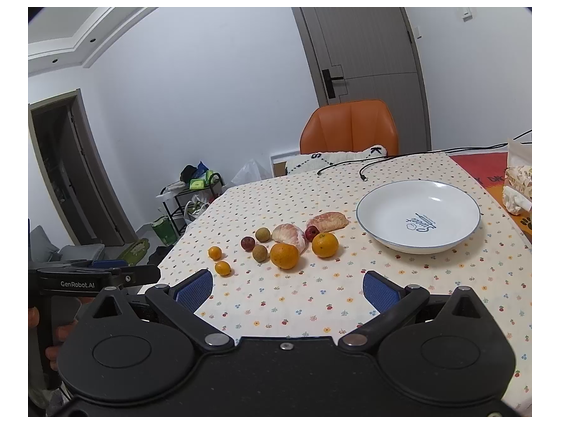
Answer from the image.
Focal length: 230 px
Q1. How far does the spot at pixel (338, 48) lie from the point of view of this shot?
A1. 1.44m

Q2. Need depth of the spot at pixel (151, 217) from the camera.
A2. 2.55m

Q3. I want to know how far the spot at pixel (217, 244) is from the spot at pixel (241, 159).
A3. 1.68m

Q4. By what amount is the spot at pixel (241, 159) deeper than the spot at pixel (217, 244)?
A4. 1.56m

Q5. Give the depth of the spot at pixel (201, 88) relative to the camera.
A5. 1.74m

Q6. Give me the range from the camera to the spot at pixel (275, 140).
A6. 1.91m

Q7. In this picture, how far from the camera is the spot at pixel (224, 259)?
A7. 0.42m

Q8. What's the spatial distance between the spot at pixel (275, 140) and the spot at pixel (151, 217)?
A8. 1.82m

